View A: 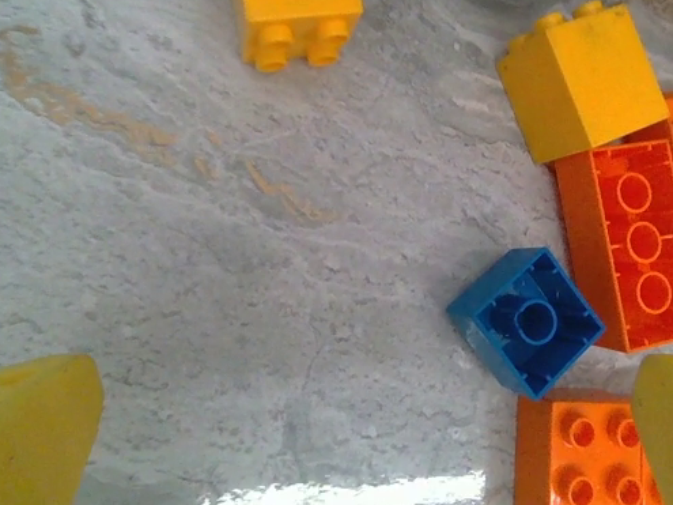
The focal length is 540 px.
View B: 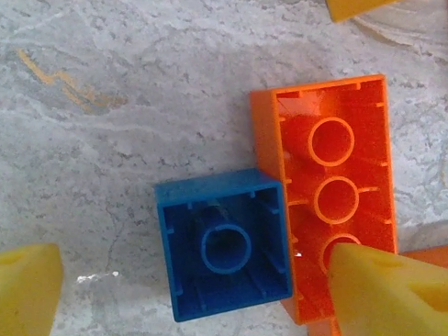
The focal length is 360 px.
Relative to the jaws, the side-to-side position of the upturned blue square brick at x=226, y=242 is 0.9 cm right.
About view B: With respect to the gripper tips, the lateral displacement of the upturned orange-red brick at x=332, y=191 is 3.9 cm right.
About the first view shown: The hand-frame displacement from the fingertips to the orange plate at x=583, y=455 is 6.4 cm right, 6.7 cm down and 3.8 cm forward.
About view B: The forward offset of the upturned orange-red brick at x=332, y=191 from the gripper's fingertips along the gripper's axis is 1.5 cm.
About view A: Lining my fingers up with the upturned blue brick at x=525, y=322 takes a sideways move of 4.9 cm right.
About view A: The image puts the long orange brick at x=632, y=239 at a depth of 17.4 cm.
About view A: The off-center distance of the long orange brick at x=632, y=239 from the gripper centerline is 8.8 cm right.
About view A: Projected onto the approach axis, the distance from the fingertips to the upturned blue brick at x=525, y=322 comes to 6.1 cm.
